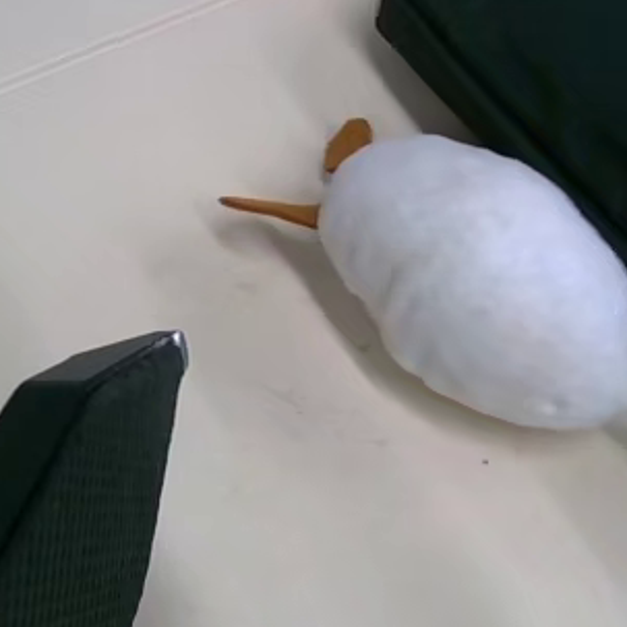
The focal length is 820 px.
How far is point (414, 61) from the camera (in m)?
0.267
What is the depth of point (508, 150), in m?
0.237
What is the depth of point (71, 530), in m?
0.069
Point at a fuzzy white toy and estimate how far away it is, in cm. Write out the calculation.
Pixel: (483, 278)
Endpoints: (446, 394), (595, 230)
Apparent span = √((595 - 446)² + (394 - 230)²) = 222 px
Actual span ≈ 5.5 cm
Distance = focal length · actual span / apparent span = 820 · 5.5 / 222 = 20.3 cm
